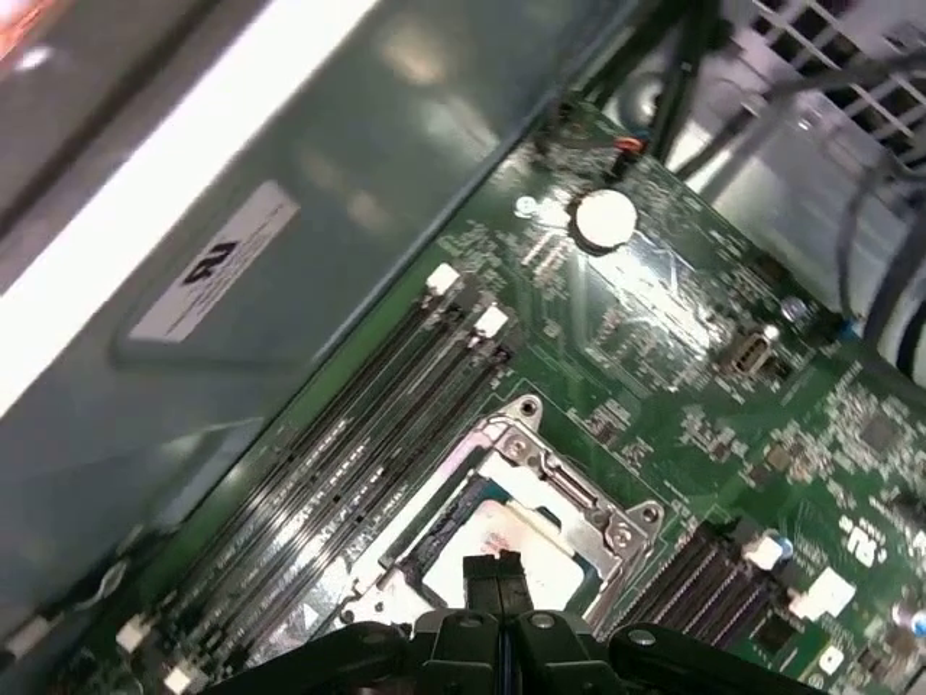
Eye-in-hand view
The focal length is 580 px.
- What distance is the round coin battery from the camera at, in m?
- 0.195 metres
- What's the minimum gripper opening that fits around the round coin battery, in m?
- 0.023 metres
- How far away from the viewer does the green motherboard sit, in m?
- 0.200 metres
